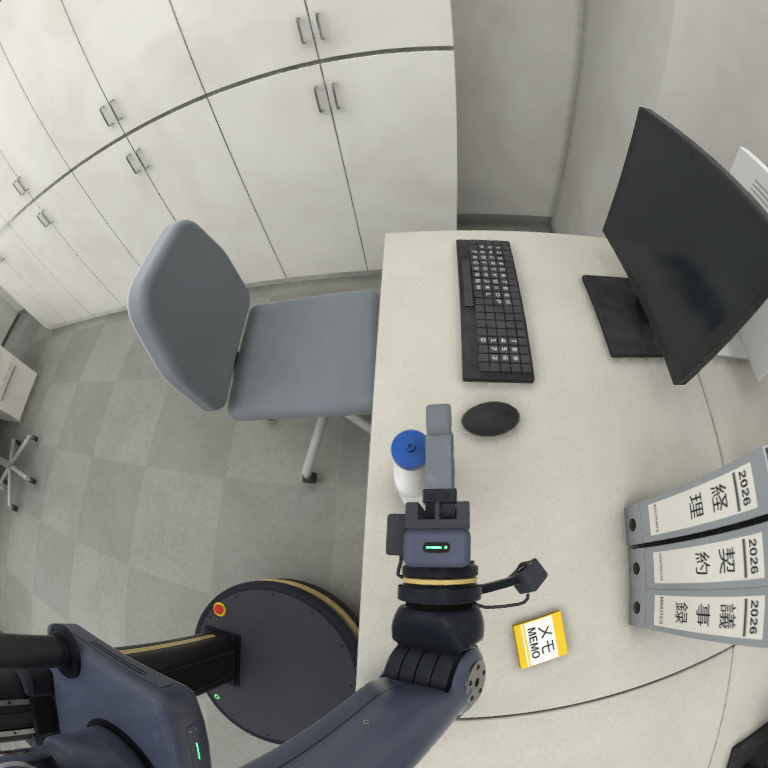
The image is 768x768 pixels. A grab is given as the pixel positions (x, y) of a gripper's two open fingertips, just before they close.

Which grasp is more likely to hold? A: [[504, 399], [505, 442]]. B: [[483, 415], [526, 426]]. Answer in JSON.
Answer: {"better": "A", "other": "finger_hits_object"}

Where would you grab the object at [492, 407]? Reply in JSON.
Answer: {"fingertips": [[482, 398], [491, 444]]}

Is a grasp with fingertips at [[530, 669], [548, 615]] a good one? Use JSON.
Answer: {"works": false, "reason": "finger_hits_object"}

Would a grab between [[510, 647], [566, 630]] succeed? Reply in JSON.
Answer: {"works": true}

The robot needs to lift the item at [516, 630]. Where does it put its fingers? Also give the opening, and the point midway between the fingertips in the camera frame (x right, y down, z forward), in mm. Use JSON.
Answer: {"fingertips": [[510, 647], [566, 629]], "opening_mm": 90, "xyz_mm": [227, 373, 374]}

